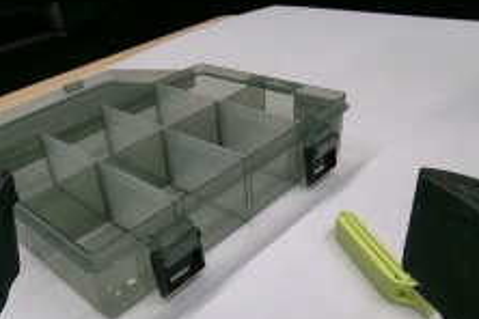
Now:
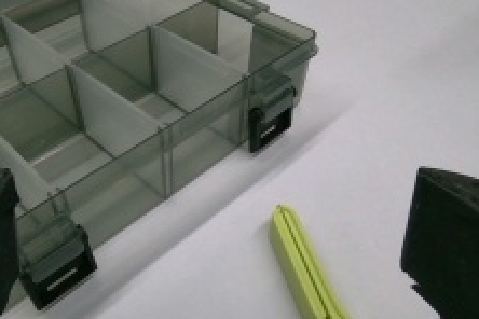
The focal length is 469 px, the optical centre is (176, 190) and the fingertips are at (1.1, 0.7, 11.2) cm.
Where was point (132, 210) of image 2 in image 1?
[222, 230]
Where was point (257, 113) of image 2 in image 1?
[311, 151]
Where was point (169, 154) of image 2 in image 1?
[250, 179]
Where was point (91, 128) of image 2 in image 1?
[179, 178]
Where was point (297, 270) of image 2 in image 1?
[365, 250]
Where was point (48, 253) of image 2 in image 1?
[175, 243]
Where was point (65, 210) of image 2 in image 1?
[184, 212]
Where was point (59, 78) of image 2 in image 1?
[154, 140]
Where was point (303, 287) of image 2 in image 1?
[372, 260]
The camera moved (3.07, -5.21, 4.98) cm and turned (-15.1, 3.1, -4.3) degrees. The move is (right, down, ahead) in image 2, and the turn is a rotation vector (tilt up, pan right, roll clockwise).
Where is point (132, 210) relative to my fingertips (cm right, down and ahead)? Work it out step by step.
In image 1: (222, 230)
Lens distortion: small
With the camera's turn undone = (222, 230) rotated by (15.1, -3.1, 4.3) degrees = (198, 108)
Shift in y = 108 - 210 = -102 px
Pixels from centre = 108 - 190 = -82 px
Depth = (focal length * move down - pixels from centre * move ahead) / shift = (469 * (-5.21) - (-82) * 4.98) / (-102) = (-2443.49 - (-408.36)) / (-102) = -2035.13 / (-102) = 20.0 cm
Right of the camera = (x - centre x) * depth / focal length = (132 - 176) * 20.0 / 469 = -1.9 cm
Down from the camera = (y - centre y) * depth / focal length = (210 - 190) * 20.0 / 469 = 0.9 cm
Offset = (right, down, depth) - fingertips = (-1.9, 0.9, 20.0) - (1.1, 0.7, 11.2) = (-3.0, 0.2, 8.8) cm
Would closing now pinch that exact spot? no
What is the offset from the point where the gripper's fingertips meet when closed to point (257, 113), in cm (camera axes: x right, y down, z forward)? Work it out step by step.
In image 1: (311, 151)
Lens distortion: small
With the camera's turn undone = (311, 151) rotated by (15.1, -3.1, 4.3) degrees = (298, 32)
Shift in y = 32 - 113 = -81 px
Pixels from centre = 32 - 190 = -158 px
Depth = (focal length * move down - pixels from centre * move ahead) / shift = (469 * (-5.21) - (-158) * 4.98) / (-81) = (-2443.49 - (-786.84)) / (-81) = -1656.65 / (-81) = 20.5 cm
Right of the camera = (x - centre x) * depth / focal length = (257 - 176) * 20.5 / 469 = 3.5 cm
Down from the camera = (y - centre y) * depth / focal length = (113 - 190) * 20.5 / 469 = -3.4 cm
Offset = (right, down, depth) - fingertips = (3.5, -3.4, 20.5) - (1.1, 0.7, 11.2) = (2.4, -4.1, 9.3) cm
Would closing now pinch that exact spot? no
